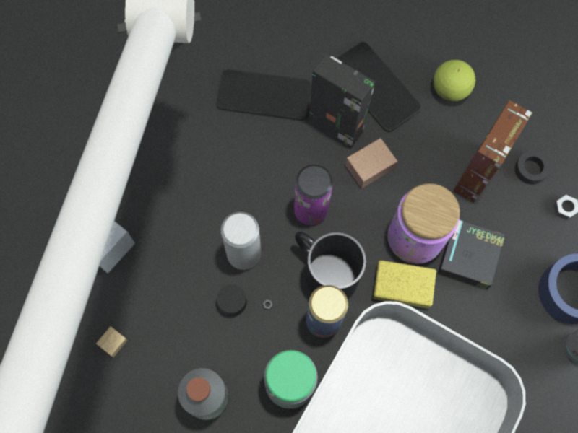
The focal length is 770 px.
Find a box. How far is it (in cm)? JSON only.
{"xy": [493, 151], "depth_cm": 107.9}
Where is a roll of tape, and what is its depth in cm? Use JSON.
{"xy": [537, 159], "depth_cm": 124.3}
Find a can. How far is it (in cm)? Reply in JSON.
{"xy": [241, 240], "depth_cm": 106.8}
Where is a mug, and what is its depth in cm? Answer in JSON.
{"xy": [333, 261], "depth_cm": 119.4}
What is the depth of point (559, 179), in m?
1.244
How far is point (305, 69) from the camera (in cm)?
130.1
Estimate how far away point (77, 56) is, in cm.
130.5
